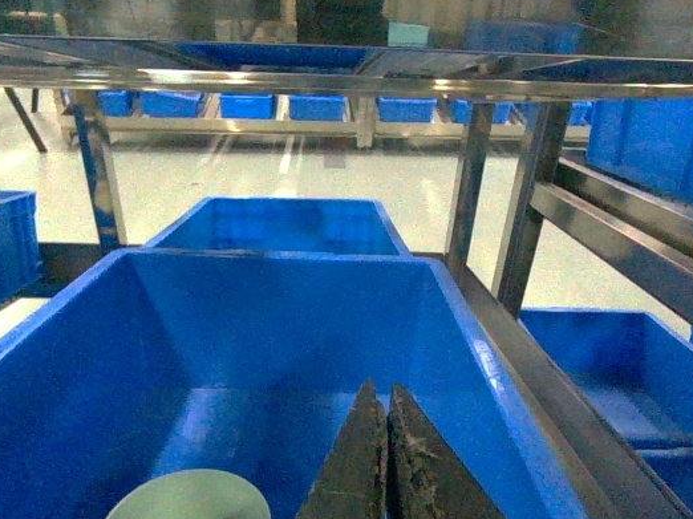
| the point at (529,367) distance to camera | 0.71 metres. |
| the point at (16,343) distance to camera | 0.37 metres. |
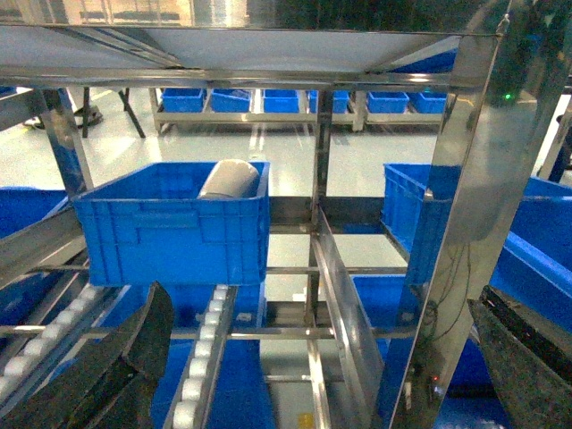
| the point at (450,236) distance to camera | 0.21 metres. |
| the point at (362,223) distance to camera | 1.08 metres. |
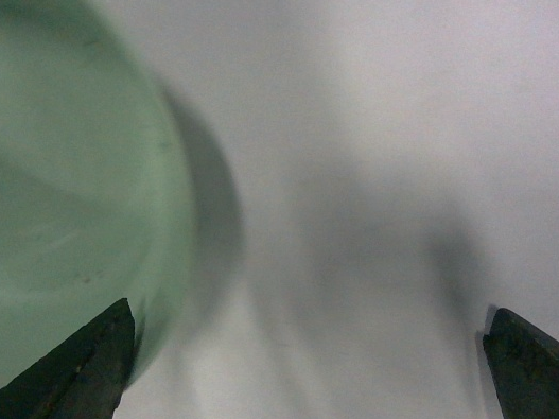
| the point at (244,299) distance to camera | 0.12 metres. |
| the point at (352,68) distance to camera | 0.11 metres. |
